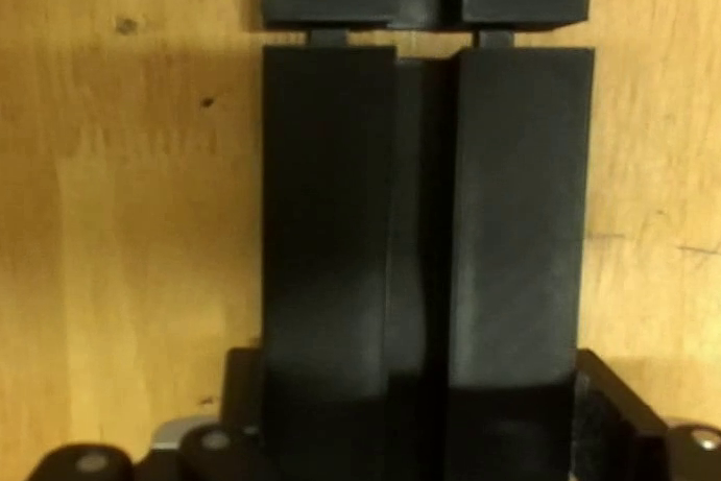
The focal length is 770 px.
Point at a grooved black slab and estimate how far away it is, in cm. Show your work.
Position in the image: (524, 105)
Opposite edges: (452, 298), (577, 302)
Size in pixels = √((577 - 452)² + (302 - 298)²) = 125 px
Actual size ≈ 2.6 cm
Depth = focal length · actual size / size in pixels = 770 · 2.6 / 125 = 16.0 cm
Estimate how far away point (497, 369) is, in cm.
15.5
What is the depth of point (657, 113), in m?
0.169
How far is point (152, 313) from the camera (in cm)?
17.1
